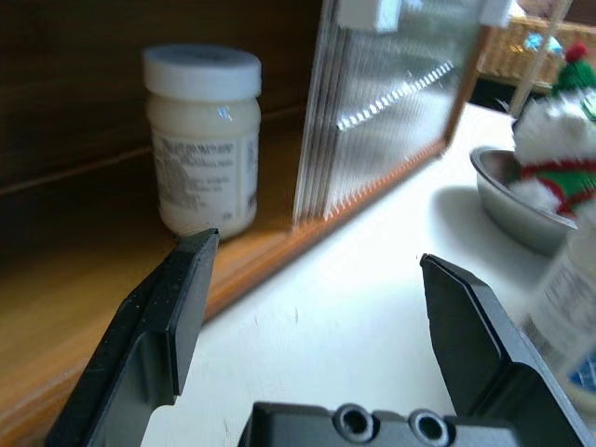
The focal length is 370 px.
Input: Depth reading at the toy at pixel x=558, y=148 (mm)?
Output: Depth: 271 mm.
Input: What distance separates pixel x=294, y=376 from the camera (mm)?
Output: I'd say 184 mm.
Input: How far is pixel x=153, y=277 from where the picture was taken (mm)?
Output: About 81 mm from the camera.
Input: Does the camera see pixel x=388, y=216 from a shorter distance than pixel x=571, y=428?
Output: no
